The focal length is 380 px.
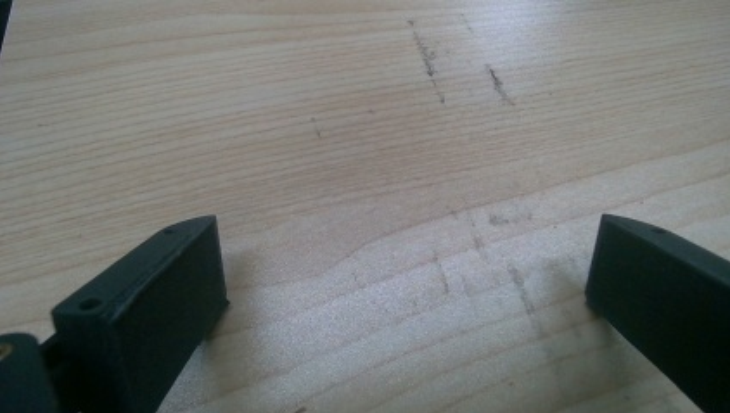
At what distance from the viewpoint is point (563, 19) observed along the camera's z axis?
14.3 cm

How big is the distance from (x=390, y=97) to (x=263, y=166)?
0.048 m

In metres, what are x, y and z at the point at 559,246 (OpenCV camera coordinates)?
(0.054, 0.011, 0.103)

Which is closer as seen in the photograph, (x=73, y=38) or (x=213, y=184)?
(x=213, y=184)

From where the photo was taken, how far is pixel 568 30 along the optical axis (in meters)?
0.141

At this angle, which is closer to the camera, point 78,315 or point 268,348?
point 78,315

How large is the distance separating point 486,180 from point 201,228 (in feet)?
0.261

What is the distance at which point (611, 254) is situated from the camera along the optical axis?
0.249 ft

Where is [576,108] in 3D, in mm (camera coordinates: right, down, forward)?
(71, -33, 124)

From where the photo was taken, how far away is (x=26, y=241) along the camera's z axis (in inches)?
4.15

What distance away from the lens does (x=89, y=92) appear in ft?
0.426

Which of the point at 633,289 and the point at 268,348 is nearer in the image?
the point at 633,289

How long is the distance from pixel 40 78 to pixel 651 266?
0.617 feet

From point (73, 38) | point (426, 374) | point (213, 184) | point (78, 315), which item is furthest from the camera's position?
point (73, 38)

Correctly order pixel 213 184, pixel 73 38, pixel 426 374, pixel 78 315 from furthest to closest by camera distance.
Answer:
pixel 73 38
pixel 213 184
pixel 426 374
pixel 78 315

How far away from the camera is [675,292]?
0.062 metres

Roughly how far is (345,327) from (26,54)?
0.506ft

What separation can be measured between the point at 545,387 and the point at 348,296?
52 millimetres

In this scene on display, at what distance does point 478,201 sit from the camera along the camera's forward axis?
109 mm

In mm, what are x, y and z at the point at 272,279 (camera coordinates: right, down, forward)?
(-25, 19, 100)

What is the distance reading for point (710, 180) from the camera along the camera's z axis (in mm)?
111

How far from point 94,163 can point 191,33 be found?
0.061m

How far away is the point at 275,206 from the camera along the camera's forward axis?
0.109 metres
